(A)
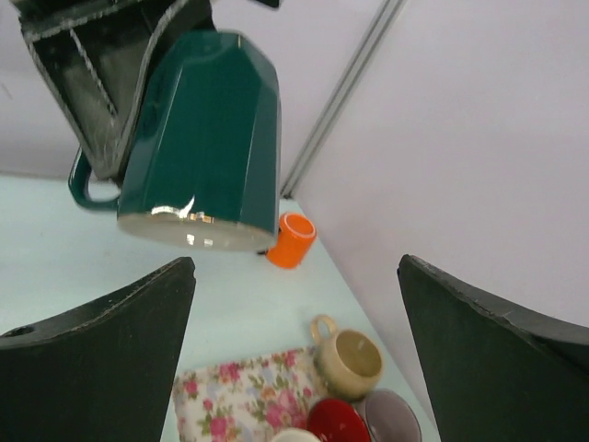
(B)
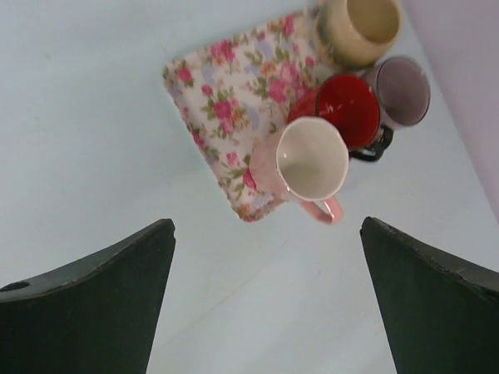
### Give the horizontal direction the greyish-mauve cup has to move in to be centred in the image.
left

